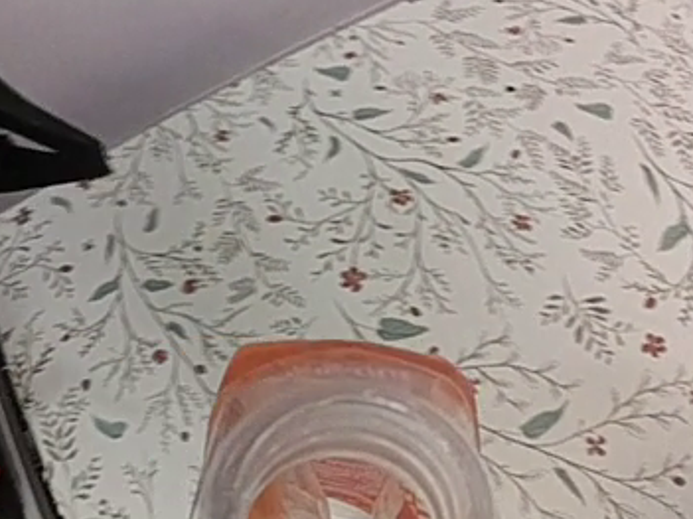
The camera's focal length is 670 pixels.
the spot at pixel (60, 413) depth estimate:
43 cm
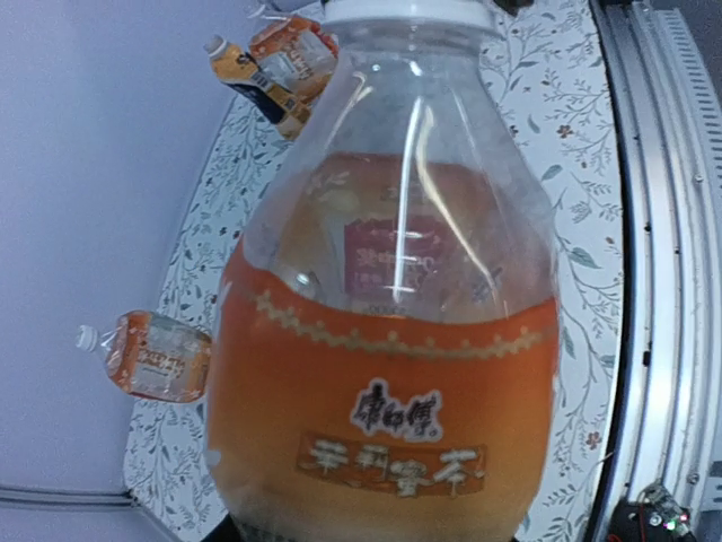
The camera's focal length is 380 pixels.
the spot at pixel (503, 108) depth estimate:
42 cm
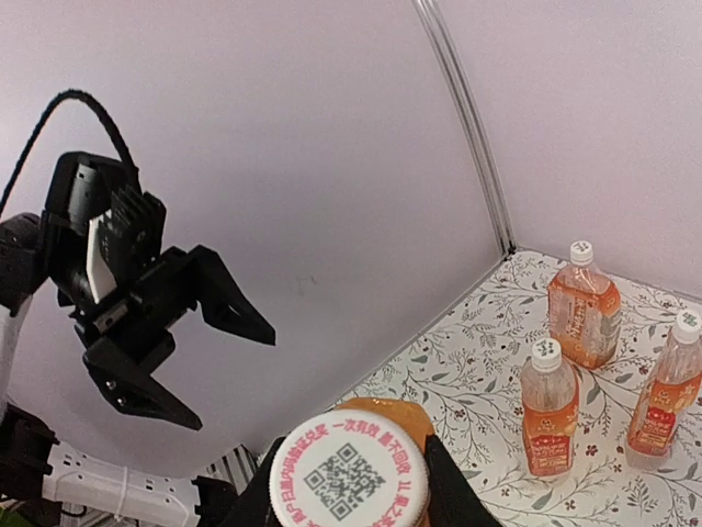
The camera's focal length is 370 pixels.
the spot at pixel (550, 354) depth estimate:
32 cm
